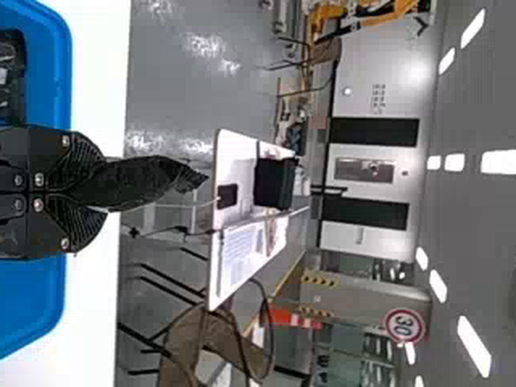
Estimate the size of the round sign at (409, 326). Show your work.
True size ≈ 46.9 cm
Edges: (386, 326), (424, 326)
Size in pixels = 424 - 386 = 38 px
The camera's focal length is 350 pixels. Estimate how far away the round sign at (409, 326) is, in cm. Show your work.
Depth = focal length × true size / size in pixels = 350 × 46.9 / 38 = 432.0 cm
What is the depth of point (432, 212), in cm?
732.1
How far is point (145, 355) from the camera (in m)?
2.123
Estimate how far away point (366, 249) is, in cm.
863.1
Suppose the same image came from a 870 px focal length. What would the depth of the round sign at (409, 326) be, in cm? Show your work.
Depth = focal length × true size / size in pixels = 870 × 46.9 / 38 = 1073.8 cm
